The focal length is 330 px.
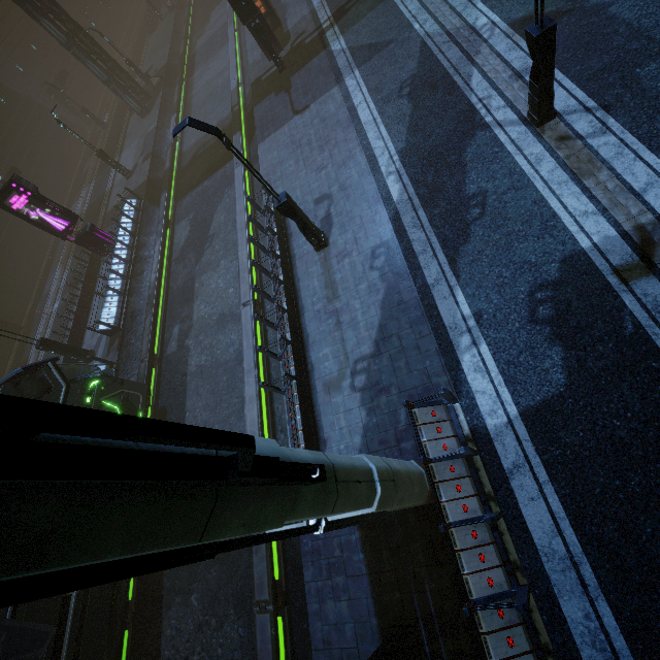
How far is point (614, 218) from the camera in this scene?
7.68 meters

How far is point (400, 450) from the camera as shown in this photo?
8180mm

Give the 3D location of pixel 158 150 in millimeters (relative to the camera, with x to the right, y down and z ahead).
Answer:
(-13772, -14434, 26469)

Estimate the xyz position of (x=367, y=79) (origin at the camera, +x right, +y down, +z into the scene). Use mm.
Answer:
(1679, -11154, 14719)

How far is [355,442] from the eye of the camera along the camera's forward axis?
8836mm

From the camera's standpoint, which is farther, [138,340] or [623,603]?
[138,340]

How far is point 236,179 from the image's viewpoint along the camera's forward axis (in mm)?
18156

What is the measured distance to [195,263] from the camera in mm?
18547

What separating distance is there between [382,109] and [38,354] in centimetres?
2602

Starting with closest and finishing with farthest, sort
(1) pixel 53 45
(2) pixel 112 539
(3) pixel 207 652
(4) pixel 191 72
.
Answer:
(2) pixel 112 539 → (3) pixel 207 652 → (4) pixel 191 72 → (1) pixel 53 45

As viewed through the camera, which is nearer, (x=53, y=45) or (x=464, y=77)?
(x=464, y=77)

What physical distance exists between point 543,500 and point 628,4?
1381 centimetres

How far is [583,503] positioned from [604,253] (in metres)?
5.39

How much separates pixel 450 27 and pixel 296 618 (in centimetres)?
2107

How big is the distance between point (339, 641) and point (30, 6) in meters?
40.2

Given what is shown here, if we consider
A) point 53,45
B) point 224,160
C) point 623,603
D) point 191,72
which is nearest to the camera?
point 623,603

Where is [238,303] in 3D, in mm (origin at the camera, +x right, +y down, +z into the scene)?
(-4224, -1217, 15273)

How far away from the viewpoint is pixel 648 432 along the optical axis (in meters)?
6.08

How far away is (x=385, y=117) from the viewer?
43.2 ft

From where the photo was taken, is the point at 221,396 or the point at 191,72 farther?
the point at 191,72

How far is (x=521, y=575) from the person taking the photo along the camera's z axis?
6207mm

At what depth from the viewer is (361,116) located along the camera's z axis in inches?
550

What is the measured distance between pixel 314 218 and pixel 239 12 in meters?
14.6
